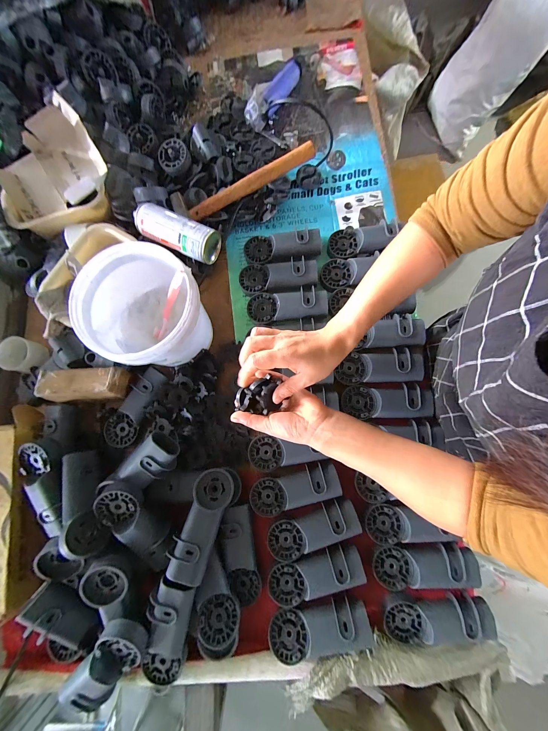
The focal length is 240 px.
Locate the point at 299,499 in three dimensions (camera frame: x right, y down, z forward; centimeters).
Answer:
(4.4, 23.7, 43.3)

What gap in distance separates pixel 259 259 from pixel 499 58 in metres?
1.80

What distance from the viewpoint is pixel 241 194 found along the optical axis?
0.52 m

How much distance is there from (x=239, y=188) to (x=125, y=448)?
0.57 metres

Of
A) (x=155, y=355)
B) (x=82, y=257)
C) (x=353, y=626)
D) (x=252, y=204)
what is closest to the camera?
(x=155, y=355)

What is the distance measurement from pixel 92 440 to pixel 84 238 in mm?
386

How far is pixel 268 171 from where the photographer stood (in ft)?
1.63

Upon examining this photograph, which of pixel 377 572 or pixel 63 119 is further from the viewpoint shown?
pixel 63 119

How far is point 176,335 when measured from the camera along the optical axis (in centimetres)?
34.5

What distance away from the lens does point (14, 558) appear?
41.1cm

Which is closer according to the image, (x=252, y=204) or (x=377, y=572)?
(x=377, y=572)

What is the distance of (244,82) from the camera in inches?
24.97

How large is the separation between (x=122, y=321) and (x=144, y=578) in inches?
17.50

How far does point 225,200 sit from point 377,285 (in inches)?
16.15

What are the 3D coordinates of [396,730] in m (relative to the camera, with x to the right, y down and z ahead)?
(0.236, 0.702, 0.471)

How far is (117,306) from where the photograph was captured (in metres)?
0.45

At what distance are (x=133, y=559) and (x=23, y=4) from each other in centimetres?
104.8

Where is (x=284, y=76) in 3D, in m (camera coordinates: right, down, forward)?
(0.026, -0.701, 0.594)

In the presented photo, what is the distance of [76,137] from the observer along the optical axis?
50.6 centimetres

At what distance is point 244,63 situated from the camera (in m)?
0.65

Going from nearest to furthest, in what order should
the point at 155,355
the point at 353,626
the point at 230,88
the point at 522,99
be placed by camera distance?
1. the point at 155,355
2. the point at 353,626
3. the point at 230,88
4. the point at 522,99

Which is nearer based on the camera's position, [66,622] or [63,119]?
[66,622]

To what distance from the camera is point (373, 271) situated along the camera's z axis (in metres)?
0.32
